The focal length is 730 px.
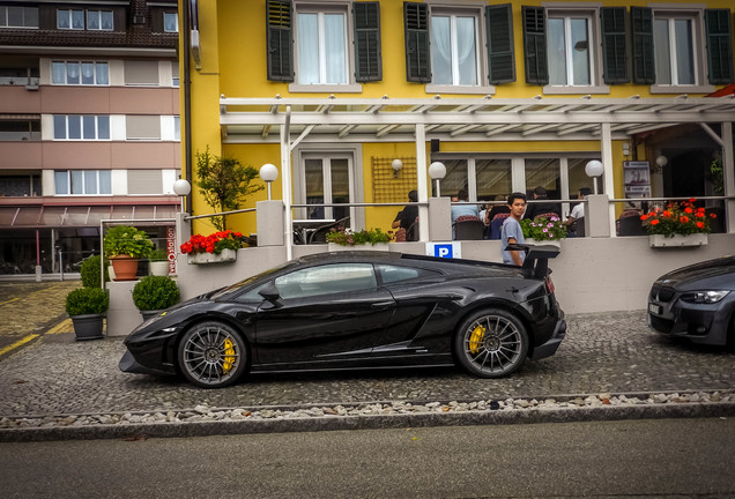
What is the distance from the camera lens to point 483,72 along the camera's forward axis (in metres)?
15.6

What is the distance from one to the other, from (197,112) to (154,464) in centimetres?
1012

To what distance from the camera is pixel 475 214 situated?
12.8 m

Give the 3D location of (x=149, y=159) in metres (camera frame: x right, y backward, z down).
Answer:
(-11.12, -37.22, -4.57)

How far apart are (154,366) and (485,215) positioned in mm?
7402

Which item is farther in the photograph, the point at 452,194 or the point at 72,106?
the point at 72,106

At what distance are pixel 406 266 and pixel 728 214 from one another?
8.02m

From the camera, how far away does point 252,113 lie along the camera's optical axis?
504 inches

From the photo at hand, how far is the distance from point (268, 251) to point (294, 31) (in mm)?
5737

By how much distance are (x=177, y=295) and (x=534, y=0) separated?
10026 mm

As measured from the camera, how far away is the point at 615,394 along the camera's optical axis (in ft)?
20.4

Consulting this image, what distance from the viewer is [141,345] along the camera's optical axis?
7.18 metres

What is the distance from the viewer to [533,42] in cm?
1564

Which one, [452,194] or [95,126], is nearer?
[452,194]

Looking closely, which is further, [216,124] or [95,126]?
[95,126]

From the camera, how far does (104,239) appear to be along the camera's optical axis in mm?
12242

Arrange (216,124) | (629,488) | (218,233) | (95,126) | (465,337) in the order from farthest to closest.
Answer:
(95,126)
(216,124)
(218,233)
(465,337)
(629,488)

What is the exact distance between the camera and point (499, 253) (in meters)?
12.1

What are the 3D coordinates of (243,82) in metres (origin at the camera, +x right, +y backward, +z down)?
(-2.52, -14.77, -3.38)

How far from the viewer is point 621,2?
52.2ft

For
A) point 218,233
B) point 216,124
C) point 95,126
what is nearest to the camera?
point 218,233

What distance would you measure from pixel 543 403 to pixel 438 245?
600cm

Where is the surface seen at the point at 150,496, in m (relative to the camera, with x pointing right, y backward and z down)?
(-1.26, -4.25, 1.44)
